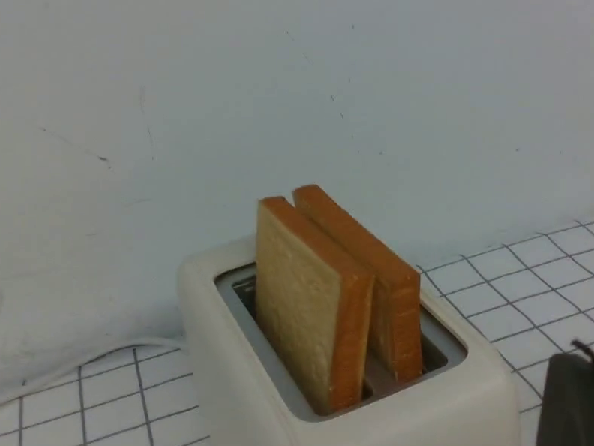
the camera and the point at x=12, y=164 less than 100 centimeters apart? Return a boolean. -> true
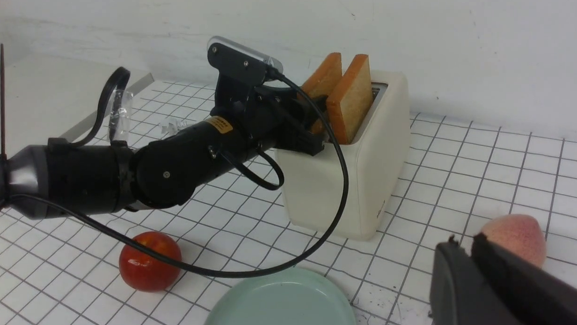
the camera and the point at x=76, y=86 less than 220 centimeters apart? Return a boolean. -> true
